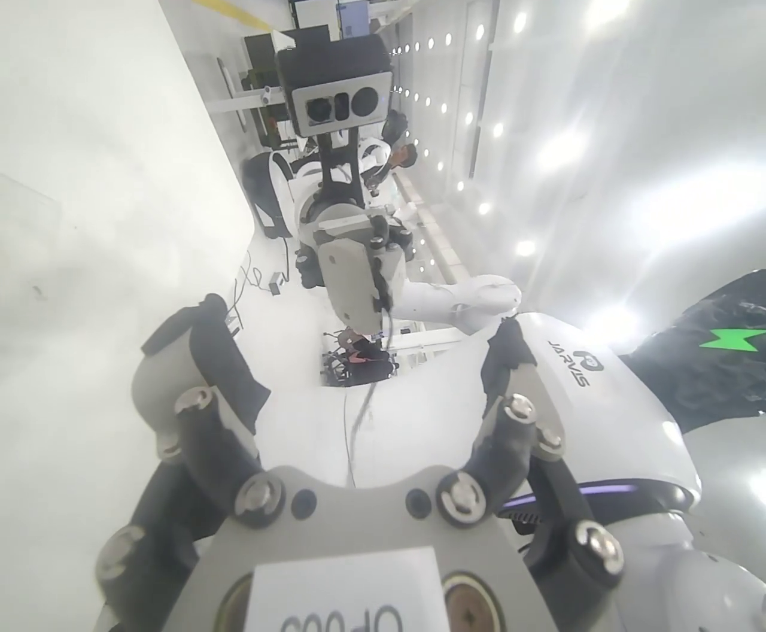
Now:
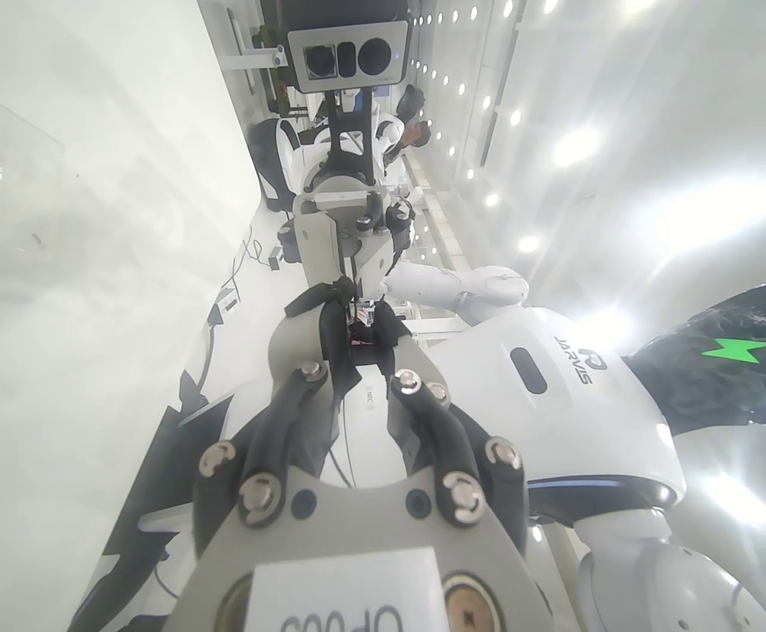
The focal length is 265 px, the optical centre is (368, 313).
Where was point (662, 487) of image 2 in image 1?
[676, 488]
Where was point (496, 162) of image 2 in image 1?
[484, 172]
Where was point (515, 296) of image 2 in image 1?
[508, 303]
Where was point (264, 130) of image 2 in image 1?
[258, 164]
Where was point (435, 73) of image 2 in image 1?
[417, 96]
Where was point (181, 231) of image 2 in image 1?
[176, 268]
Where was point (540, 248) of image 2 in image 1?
[538, 251]
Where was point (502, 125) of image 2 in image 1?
[486, 138]
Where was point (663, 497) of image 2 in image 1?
[679, 498]
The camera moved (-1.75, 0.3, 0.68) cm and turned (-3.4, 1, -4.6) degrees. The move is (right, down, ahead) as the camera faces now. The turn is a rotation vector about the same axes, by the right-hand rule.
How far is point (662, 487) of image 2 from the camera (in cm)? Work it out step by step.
In image 1: (676, 488)
Lens distortion: small
With the camera's turn undone = (676, 488) rotated by (3.4, -1, 4.6) degrees = (641, 485)
Shift in x = 641 - 662 = -21 px
Pixels from centre = 641 - 368 = 273 px
Depth = (focal length * move right - pixels from centre * move ahead) / shift = (265 * (-1.75) - 273 * 0.68) / (-21) = (-463.75 - 185.64) / (-21) = -649.39 / (-21) = 30.9 cm
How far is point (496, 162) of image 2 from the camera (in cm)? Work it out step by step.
In image 1: (484, 172)
Lens distortion: small
With the camera's turn undone = (484, 172) rotated by (3.4, -1, 4.6) degrees = (494, 162)
Shift in x = 494 - 496 = -2 px, too small to triangulate
Depth by eye ≈ 470.0 cm
